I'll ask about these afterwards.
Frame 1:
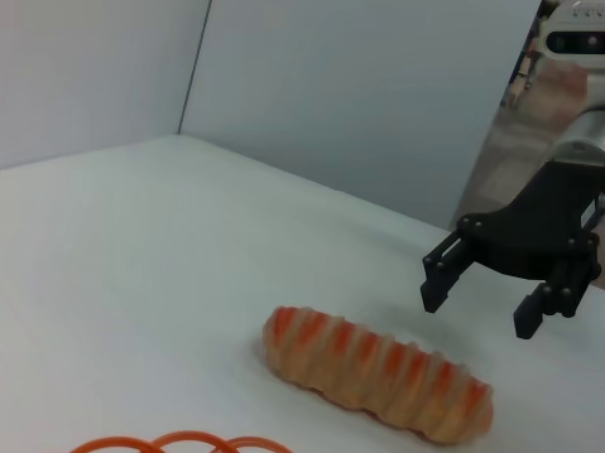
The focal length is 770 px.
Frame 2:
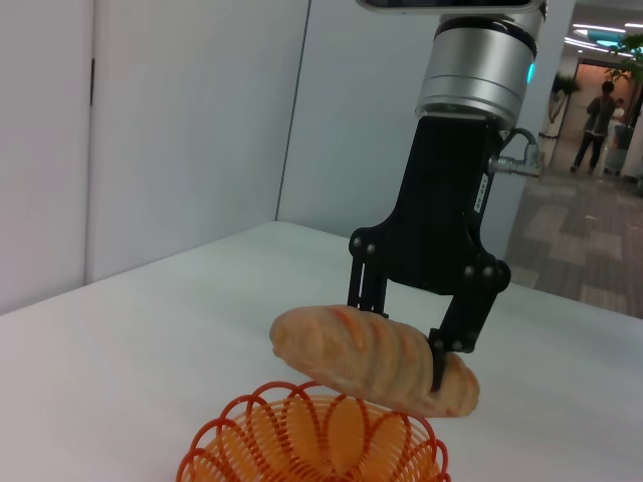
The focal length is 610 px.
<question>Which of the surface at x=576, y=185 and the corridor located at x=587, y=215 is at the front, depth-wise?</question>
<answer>The corridor located at x=587, y=215</answer>
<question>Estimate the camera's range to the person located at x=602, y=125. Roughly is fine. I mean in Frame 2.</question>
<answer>377 cm</answer>
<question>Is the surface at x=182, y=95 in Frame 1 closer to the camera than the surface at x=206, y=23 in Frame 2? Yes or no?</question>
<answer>No</answer>
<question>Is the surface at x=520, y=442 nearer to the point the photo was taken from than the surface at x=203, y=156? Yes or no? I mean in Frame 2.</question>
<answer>Yes</answer>
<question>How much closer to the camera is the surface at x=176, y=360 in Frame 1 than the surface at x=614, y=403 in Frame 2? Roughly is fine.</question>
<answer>9 cm</answer>
